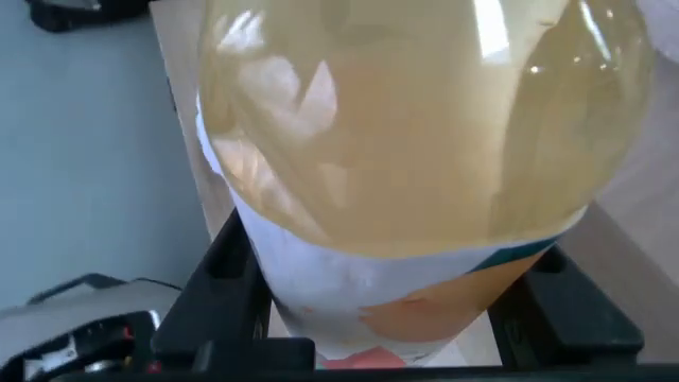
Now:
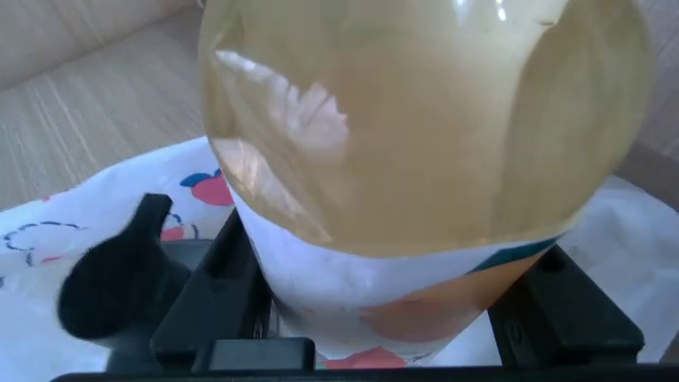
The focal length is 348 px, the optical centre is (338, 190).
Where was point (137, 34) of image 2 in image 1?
out of view
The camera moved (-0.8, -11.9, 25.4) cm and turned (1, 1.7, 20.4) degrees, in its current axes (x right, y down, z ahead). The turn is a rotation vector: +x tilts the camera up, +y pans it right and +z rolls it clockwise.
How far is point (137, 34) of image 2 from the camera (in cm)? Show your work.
Same point in image 1: out of view, so can't triangulate
Depth ≈ 42.7 cm
